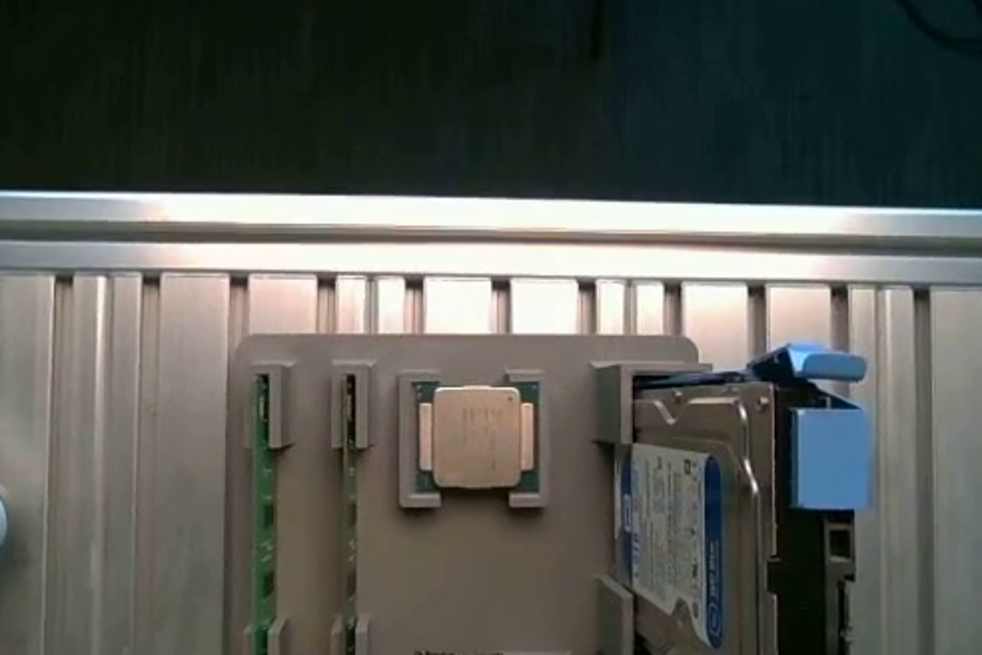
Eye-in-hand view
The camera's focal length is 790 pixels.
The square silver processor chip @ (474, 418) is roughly 3.7 cm across.
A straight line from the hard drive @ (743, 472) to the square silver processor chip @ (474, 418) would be 13.7 cm long.
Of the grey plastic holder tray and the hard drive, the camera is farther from the grey plastic holder tray.
